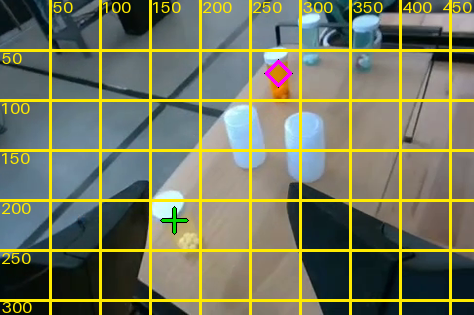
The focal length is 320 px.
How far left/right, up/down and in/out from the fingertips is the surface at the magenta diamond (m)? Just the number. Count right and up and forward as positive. +0.085, +0.006, +0.278
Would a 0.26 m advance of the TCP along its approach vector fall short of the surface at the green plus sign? No.
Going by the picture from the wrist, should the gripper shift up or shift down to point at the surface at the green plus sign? down
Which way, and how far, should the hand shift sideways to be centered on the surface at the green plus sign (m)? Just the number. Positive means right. -0.027
